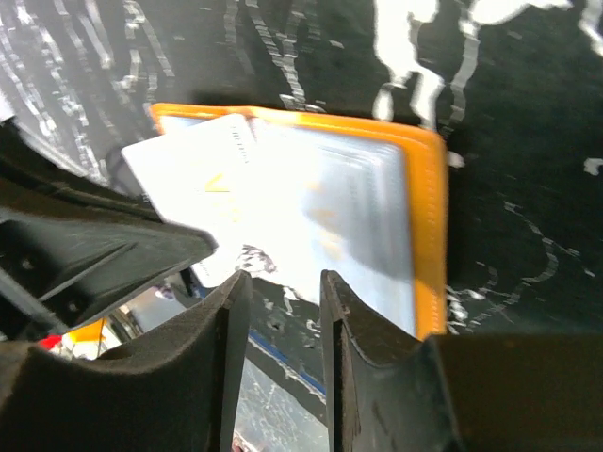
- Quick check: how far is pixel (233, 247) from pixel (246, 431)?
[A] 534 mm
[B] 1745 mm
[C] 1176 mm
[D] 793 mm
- [A] 534 mm
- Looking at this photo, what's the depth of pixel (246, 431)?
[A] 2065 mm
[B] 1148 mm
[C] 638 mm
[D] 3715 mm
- [C] 638 mm
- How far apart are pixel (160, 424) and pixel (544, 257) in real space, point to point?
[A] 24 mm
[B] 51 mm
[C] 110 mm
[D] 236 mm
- [C] 110 mm
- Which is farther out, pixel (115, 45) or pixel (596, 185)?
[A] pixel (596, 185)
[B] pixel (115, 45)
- [B] pixel (115, 45)
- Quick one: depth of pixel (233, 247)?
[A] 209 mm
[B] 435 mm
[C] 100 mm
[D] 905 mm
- [A] 209 mm
